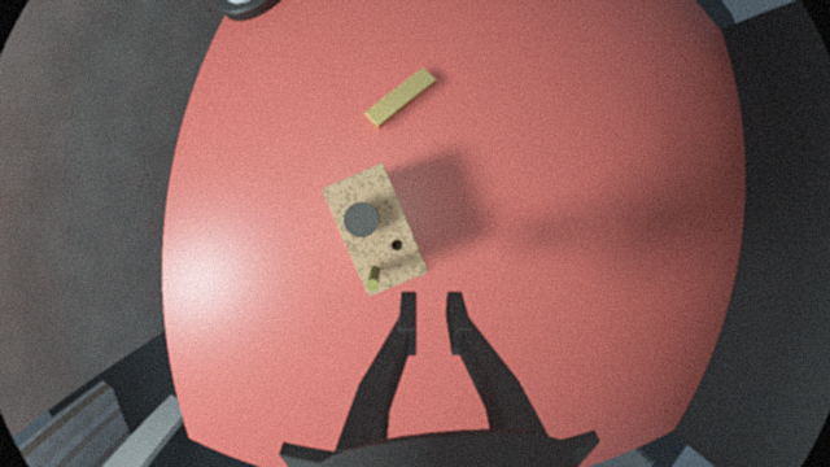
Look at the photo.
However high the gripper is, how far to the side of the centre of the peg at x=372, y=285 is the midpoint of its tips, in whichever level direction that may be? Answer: 0.038m
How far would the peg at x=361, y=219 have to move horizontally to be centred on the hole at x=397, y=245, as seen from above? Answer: 0.030m
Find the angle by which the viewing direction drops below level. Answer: 82°
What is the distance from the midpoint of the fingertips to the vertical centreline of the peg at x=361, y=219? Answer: 0.066m
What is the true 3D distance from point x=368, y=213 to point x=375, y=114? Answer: 0.105m
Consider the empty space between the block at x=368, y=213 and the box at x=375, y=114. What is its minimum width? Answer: 0.040m
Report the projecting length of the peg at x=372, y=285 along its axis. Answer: 0.038m
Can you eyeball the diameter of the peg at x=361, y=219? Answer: 0.023m
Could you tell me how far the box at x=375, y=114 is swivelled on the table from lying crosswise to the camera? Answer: 43°
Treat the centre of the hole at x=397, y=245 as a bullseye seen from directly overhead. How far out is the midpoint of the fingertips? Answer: 0.038m
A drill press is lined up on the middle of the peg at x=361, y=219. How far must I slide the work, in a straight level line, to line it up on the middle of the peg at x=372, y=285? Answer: 0.037m
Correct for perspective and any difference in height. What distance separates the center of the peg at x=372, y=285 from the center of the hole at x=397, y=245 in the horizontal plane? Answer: 0.024m
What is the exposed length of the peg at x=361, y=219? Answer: 0.012m
